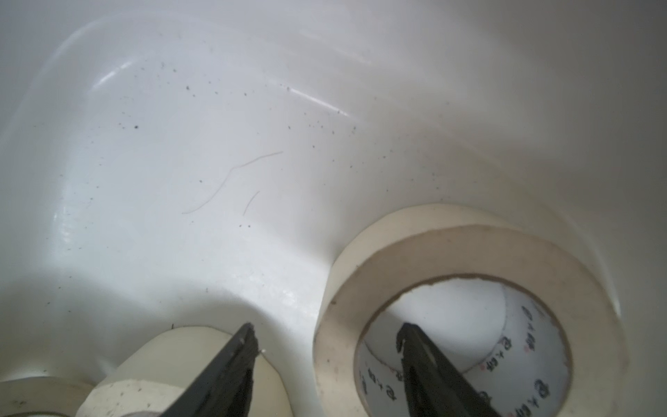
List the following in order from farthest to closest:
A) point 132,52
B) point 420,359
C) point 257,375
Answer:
point 257,375
point 132,52
point 420,359

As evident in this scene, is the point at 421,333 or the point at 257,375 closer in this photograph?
the point at 421,333

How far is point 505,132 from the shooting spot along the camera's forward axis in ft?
0.338

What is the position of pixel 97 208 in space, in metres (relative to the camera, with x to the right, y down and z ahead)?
(-0.133, 0.001, 0.134)

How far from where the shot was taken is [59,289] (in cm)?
14.9

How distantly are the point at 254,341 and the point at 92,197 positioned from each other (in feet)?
0.405

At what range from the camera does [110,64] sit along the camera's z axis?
0.113m

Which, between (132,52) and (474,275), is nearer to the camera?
(474,275)

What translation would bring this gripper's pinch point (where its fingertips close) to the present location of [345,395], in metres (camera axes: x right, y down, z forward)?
(0.006, 0.025, 0.005)

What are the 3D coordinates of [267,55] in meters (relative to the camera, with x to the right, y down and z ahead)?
(-0.028, -0.063, 0.105)

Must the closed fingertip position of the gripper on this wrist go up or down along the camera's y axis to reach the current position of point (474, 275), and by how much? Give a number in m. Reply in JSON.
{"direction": "up", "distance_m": 0.027}

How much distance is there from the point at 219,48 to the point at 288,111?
0.040 m

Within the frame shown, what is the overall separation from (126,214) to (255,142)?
0.087 meters

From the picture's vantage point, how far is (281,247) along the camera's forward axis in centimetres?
12.7

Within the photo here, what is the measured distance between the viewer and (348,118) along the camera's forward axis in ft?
0.355

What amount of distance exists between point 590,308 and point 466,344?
0.200 ft

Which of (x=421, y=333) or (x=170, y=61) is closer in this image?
(x=421, y=333)

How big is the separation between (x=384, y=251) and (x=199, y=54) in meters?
0.117

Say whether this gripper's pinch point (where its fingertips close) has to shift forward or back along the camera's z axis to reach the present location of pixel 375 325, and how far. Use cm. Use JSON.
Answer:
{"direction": "forward", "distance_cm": 3.7}

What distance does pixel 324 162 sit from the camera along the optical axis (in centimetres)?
11.4

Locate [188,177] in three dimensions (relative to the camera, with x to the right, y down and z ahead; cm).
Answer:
(-7.5, -1.4, 12.3)

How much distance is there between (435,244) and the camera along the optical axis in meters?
0.085

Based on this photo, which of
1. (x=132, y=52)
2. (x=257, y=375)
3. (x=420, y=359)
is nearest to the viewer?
(x=420, y=359)

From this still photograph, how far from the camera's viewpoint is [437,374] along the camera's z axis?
69 mm

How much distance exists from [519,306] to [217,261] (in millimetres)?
156

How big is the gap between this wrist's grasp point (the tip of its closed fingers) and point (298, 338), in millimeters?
53

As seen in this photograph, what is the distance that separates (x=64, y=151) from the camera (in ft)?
0.410
